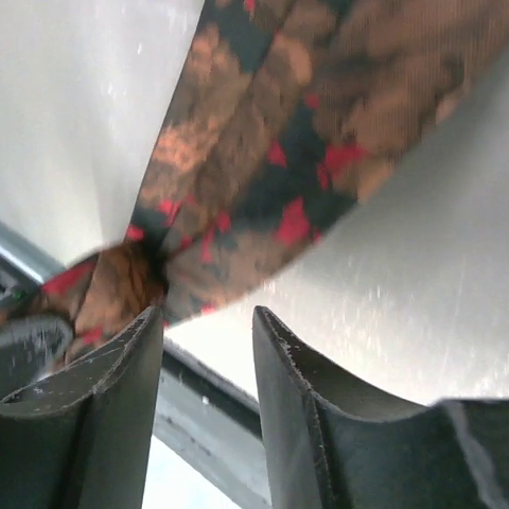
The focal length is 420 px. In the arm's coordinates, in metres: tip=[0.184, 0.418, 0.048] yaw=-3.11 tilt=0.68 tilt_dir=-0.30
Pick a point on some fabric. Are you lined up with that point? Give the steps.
Fabric: at (303, 98)
Going straight down, the gripper lands at: (248, 275)
Error right in the image ≈ 0.014 m
Error up in the image ≈ 0.074 m
Image right, in the arm's axes = (cos(yaw), sin(yaw)) = (cos(-3.11), sin(-3.11)) = (-1.000, -0.032)
Image up, in the arm's axes = (-sin(yaw), cos(yaw)) = (0.032, -1.000)
Move = error right × image right + error up × image up = 0.014 × (-1.000, -0.032) + 0.074 × (0.032, -1.000) = (-0.012, -0.074) m
Goal = tip + move = (0.184, 0.418) + (-0.012, -0.074) = (0.172, 0.344) m
Distance to move = √((-0.012)² + (-0.074)²) = 0.075 m
Lined up (within 0.02 m)? 0.075 ≥ 0.02, so no
